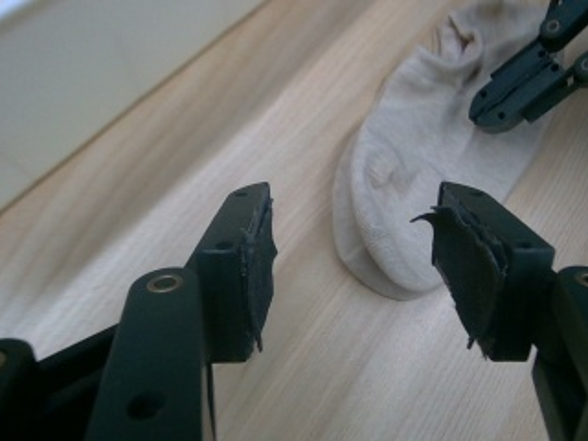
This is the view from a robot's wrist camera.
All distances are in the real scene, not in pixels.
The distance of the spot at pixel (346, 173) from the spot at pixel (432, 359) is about 9.3 cm.
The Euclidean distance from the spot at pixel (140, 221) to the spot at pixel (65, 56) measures 6.8 cm.
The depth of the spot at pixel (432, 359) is 16.8 cm.
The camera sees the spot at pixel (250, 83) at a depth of 20.4 cm.
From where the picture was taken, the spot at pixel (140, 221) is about 17.7 cm away.
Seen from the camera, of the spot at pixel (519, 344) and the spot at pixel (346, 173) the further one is the spot at pixel (346, 173).
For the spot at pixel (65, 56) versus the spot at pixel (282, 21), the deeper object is the spot at pixel (282, 21).
